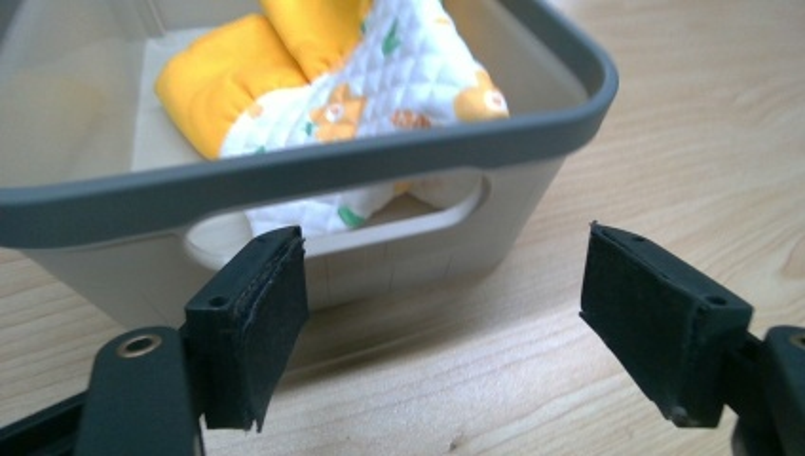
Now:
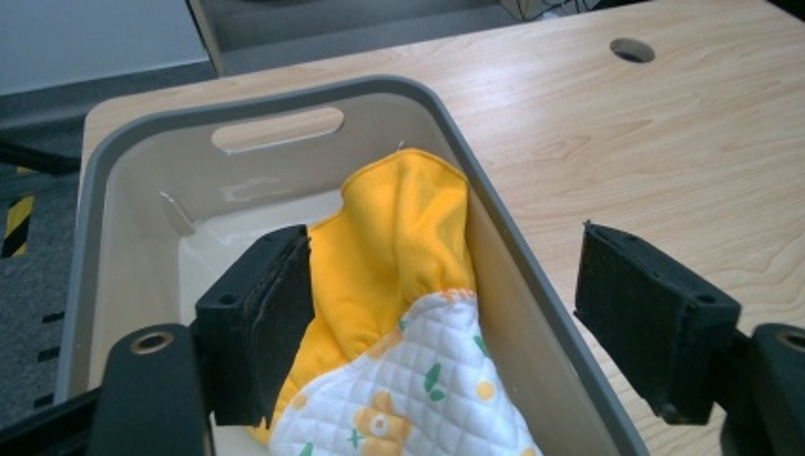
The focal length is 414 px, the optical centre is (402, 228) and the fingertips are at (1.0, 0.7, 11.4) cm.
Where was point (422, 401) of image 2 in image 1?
[379, 67]
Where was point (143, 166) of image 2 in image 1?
out of view
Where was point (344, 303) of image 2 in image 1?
[307, 36]
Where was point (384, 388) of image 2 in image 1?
[342, 82]
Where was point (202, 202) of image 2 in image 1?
[179, 12]
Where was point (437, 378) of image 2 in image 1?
[395, 31]
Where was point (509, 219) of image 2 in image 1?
out of view
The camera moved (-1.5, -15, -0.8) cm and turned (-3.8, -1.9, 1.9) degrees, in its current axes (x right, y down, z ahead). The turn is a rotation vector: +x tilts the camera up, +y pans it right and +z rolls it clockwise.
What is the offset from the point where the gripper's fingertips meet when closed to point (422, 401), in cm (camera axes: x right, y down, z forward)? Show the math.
In image 1: (379, 67)
Lens distortion: small
Corrected for the turn = (379, 67) rotated by (3.8, 1.9, -1.9) degrees = (386, 35)
Disparity in y = 35 - 401 = -366 px
Pixels from centre = 35 - 228 = -193 px
Depth = (focal length · move down - pixels from centre · move ahead) / disparity = (414 · (-15) - (-193) · (-0.8)) / (-366) = (-6210 - 154.4) / (-366) = -6364.4 / (-366) = 17.4 cm
Right of the camera = (x - centre x) · depth / focal length = (422 - 402) · 17.4 / 414 = 0.8 cm
Down from the camera = (y - centre y) · depth / focal length = (401 - 228) · 17.4 / 414 = 7.3 cm
From the fingertips = (right, down, depth) - fingertips = (0.8, 7.3, 17.4) - (1.0, 0.7, 11.4) = (-0.2, 6.6, 6.0) cm
Would closing now pinch that exact spot? no
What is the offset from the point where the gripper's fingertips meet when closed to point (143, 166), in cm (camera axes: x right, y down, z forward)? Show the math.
In image 1: out of view, so can't triangulate
Estimated depth ≈ 24.0 cm
Right of the camera ≈ -15.2 cm
Down from the camera ≈ -3.6 cm
From the fingertips = (right, down, depth) - fingertips = (-15.2, -3.6, 24.0) - (1.0, 0.7, 11.4) = (-16.2, -4.3, 12.6) cm
Would closing now pinch that exact spot? no
